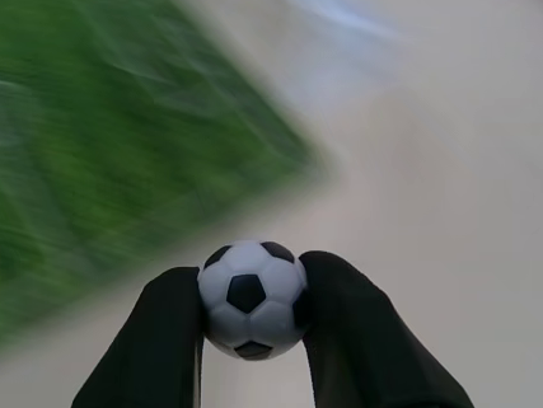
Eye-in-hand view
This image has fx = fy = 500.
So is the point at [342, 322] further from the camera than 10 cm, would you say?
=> no
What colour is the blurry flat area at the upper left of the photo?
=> It is green.
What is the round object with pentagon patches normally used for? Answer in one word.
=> Playing
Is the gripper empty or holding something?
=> The gripper is holding something between its two fingers.
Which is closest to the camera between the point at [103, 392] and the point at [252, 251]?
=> the point at [103, 392]
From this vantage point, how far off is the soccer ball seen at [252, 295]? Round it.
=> about 8 cm
